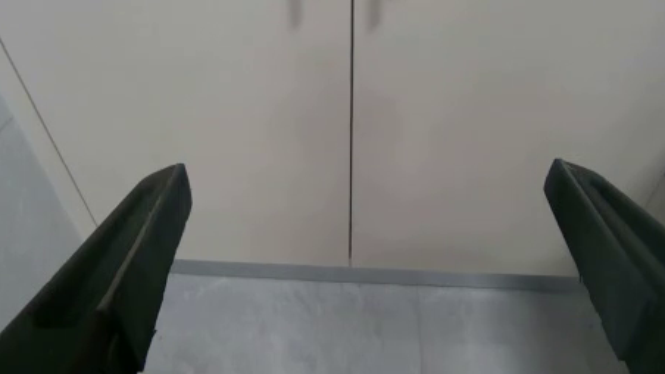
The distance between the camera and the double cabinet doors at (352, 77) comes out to 550 mm.
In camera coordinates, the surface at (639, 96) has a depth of 540 mm.
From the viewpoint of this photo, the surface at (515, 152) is 606 mm away.
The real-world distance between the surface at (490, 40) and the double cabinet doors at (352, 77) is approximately 153 mm.
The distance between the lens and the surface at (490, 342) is 806 mm.
